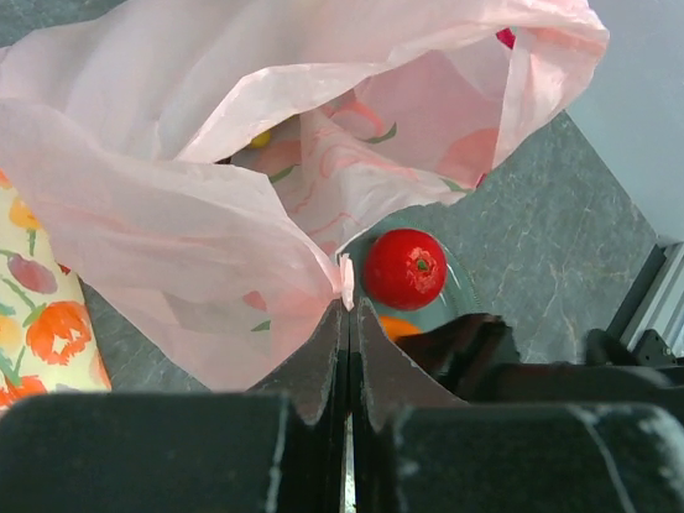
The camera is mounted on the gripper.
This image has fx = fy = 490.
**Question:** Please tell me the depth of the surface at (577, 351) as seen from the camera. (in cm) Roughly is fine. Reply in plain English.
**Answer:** Somewhere near 59 centimeters.

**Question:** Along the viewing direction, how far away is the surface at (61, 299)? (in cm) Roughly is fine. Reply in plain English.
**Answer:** Somewhere near 34 centimeters.

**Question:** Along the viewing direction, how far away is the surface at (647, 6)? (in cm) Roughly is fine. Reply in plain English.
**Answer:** 62 centimeters.

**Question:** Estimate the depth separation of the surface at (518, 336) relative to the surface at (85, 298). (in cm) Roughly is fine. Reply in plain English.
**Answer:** Depth difference is 18 centimeters.

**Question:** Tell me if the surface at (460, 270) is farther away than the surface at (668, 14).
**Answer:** No

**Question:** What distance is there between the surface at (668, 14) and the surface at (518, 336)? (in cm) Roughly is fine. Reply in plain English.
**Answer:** Just about 47 centimeters.

